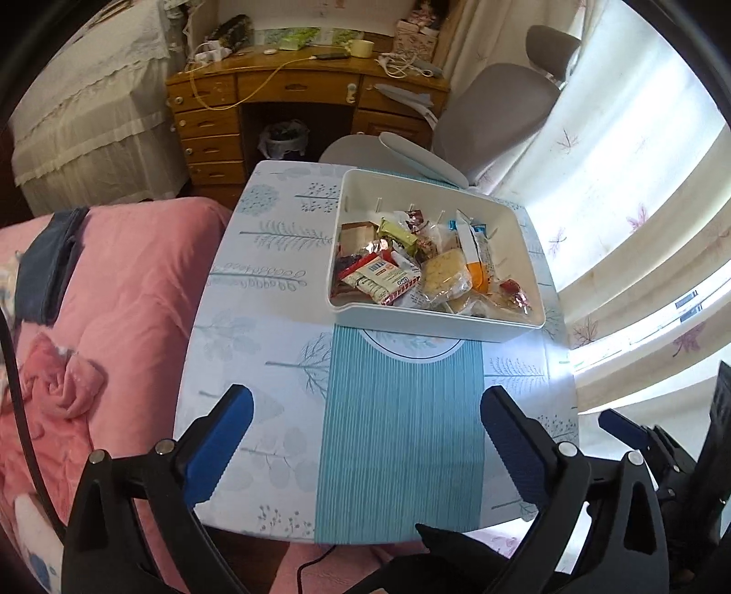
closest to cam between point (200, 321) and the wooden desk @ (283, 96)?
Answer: point (200, 321)
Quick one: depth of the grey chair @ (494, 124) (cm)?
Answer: approx. 57.4 cm
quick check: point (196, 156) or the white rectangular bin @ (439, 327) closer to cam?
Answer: the white rectangular bin @ (439, 327)
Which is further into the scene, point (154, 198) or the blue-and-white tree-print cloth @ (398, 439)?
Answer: point (154, 198)
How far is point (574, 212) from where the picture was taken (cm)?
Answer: approx. 45.2 cm
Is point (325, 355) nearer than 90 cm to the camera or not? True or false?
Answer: true
